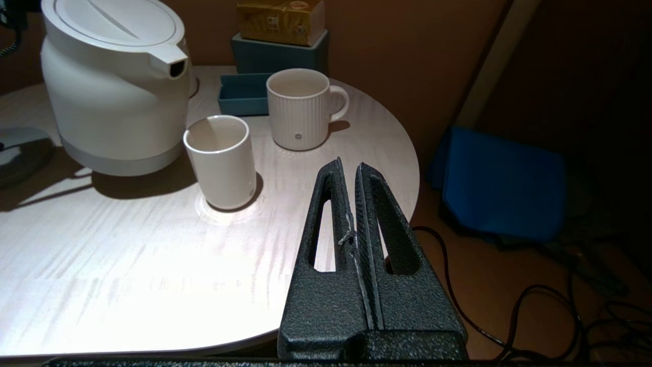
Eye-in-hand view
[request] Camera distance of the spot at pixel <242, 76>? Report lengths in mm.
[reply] 569
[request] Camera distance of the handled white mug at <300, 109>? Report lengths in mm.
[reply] 444
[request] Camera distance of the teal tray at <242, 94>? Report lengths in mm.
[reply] 592
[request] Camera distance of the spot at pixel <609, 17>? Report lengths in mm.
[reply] 593
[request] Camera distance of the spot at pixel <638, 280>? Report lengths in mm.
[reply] 645
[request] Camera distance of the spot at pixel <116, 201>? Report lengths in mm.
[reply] 425
